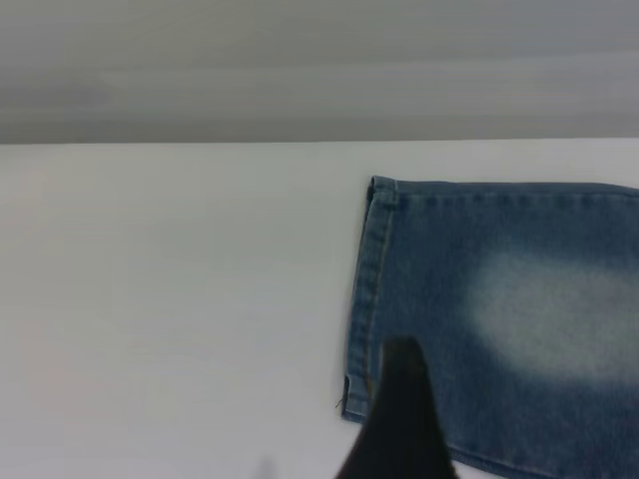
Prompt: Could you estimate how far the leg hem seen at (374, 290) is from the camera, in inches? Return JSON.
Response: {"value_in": 17.9}

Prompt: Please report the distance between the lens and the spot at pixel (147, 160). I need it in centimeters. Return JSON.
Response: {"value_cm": 50.4}

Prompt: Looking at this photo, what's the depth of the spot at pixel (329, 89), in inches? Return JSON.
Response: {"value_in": 21.5}

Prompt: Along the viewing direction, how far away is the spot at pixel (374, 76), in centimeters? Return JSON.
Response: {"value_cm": 53.5}

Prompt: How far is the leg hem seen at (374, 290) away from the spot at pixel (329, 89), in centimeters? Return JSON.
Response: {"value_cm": 19.9}

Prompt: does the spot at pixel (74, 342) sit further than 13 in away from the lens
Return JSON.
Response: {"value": true}

